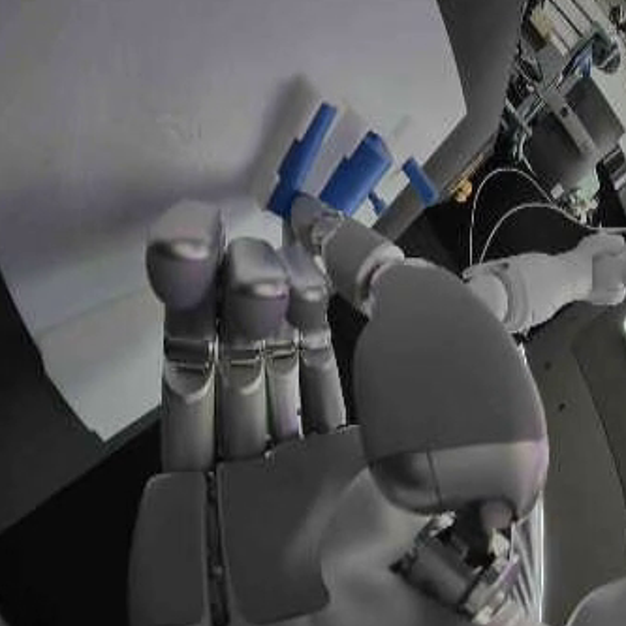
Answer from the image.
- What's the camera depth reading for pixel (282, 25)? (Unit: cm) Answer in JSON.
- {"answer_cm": 6.7}
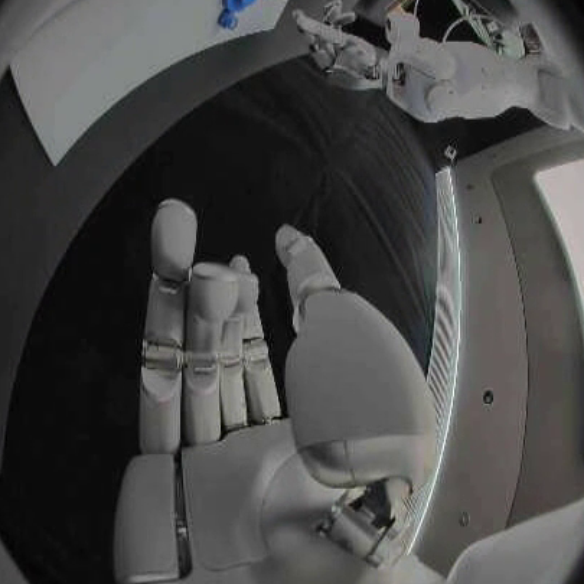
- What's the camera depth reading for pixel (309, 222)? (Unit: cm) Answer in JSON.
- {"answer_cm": 81.4}
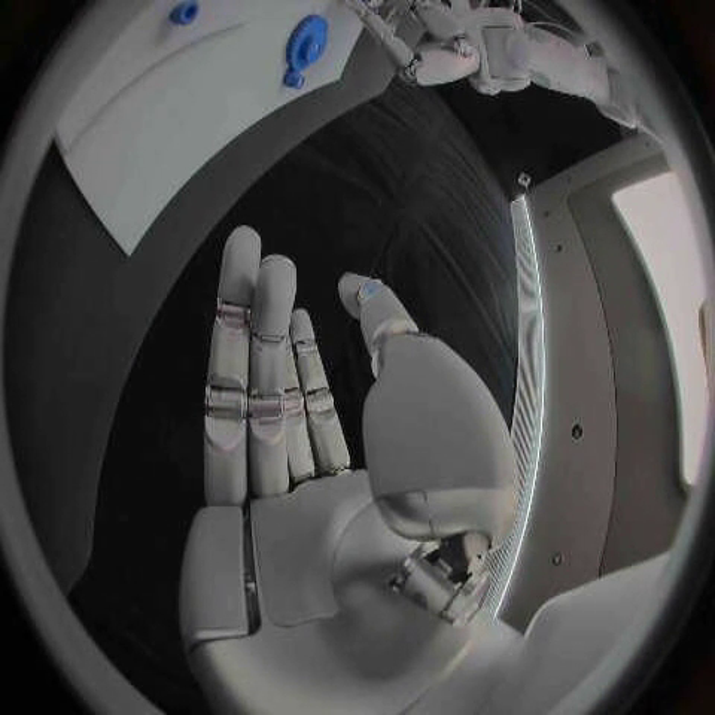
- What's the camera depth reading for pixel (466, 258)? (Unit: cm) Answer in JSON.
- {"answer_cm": 119.3}
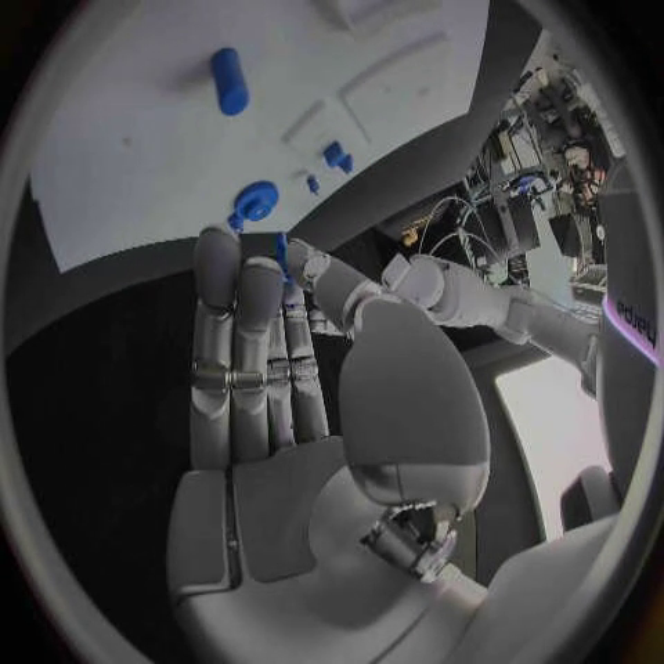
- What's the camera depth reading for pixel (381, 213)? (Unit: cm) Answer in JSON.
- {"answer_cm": 57.6}
